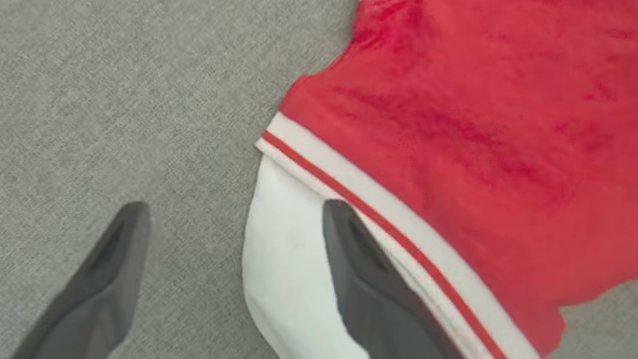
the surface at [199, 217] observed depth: 16 centimetres
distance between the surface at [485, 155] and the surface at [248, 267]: 9 centimetres
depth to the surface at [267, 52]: 17 centimetres
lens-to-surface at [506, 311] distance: 16 centimetres
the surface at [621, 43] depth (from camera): 18 centimetres
